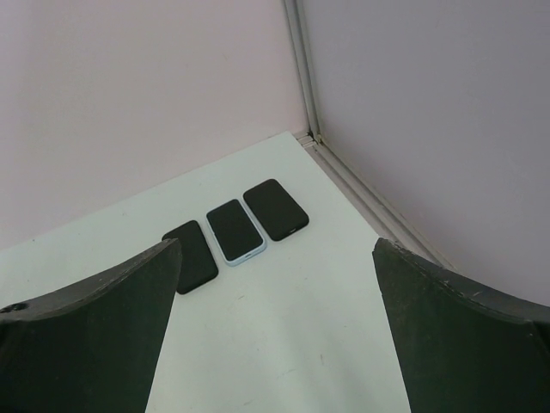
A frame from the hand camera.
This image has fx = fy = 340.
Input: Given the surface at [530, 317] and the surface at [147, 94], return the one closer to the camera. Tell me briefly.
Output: That's the surface at [530, 317].
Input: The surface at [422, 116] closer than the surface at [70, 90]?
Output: Yes.
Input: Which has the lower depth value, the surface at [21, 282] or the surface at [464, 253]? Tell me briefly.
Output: Closer: the surface at [464, 253]
